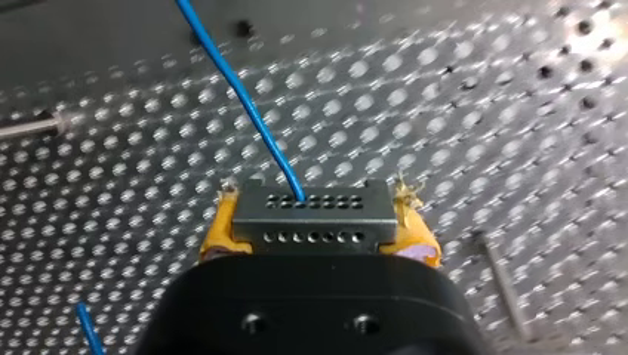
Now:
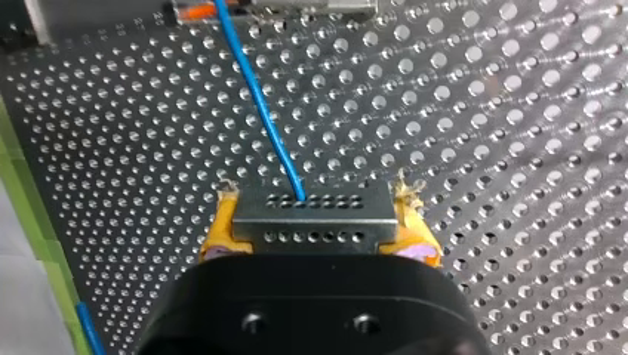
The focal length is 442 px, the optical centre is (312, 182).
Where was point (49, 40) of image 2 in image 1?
out of view
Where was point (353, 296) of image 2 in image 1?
on the gripper
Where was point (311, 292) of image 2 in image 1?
on the gripper
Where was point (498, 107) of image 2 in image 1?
[173, 209]
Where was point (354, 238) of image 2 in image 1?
moved
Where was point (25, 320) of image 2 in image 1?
out of view
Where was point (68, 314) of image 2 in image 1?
out of view
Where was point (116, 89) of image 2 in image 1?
out of view
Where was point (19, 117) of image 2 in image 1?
out of view
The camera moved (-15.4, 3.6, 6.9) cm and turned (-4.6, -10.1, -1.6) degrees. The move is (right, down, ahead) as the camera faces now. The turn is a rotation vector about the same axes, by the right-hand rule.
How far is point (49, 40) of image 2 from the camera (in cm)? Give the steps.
In image 1: out of view, so can't triangulate
Depth by eye ≈ 38.8 cm
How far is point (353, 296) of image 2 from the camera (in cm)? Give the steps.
In image 1: it moves with the camera, so can't triangulate
Depth by eye ≈ 7.7 cm
